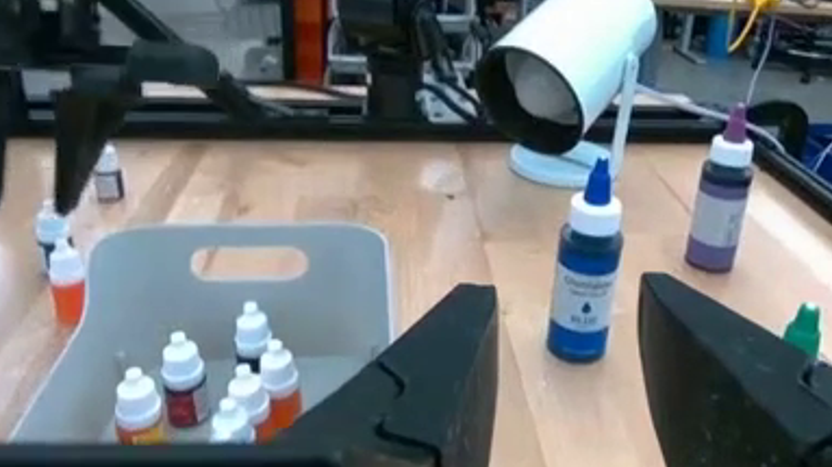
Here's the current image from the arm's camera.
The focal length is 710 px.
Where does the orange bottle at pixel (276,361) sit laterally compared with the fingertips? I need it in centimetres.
left 10.9
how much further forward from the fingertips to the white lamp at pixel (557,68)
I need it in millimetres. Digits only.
415
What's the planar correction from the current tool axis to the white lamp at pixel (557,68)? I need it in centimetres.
right 2.9, then down 5.0
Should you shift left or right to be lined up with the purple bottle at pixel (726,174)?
right
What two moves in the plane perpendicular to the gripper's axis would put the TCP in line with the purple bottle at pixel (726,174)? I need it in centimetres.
right 13.4, then down 10.1
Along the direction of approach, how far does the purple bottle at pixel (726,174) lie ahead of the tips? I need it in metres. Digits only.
0.331
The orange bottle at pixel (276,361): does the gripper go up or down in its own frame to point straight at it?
down
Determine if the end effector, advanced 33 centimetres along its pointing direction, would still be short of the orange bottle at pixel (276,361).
Nope
